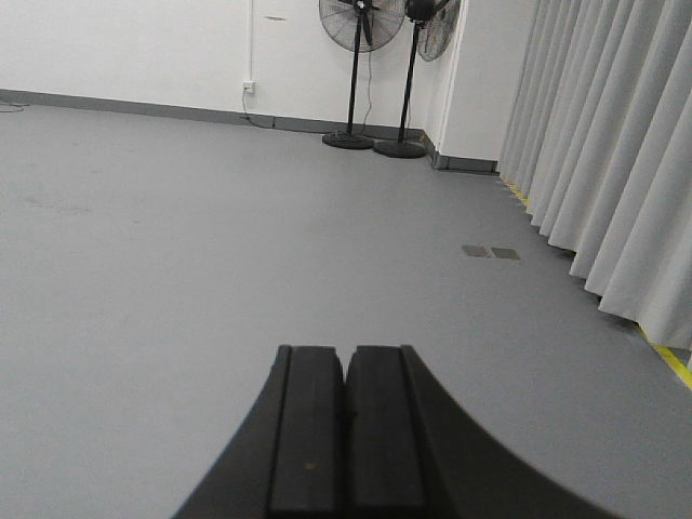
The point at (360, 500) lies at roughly 9.3 cm from the camera.
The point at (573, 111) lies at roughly 237.7 cm from the camera.
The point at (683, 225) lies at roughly 168.1 cm from the camera.
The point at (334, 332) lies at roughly 173.4 cm from the camera.
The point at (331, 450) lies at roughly 10.0 cm from the camera.
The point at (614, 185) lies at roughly 199.5 cm from the camera.
